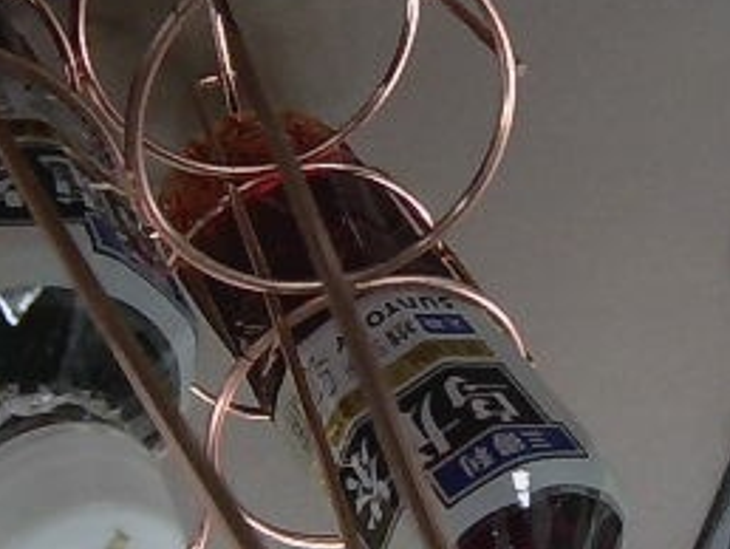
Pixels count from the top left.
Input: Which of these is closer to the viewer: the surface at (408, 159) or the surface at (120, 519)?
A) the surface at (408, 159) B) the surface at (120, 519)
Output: B
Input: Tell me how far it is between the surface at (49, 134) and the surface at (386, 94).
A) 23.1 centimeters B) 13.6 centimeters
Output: B
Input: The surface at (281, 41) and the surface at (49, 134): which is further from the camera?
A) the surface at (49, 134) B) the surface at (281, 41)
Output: B
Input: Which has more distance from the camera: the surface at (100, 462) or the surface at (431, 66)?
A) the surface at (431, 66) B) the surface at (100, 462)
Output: A
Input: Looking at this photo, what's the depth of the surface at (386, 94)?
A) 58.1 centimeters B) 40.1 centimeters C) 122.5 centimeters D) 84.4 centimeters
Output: B
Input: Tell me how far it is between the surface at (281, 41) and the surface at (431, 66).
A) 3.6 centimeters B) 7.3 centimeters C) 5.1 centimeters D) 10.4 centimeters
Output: C
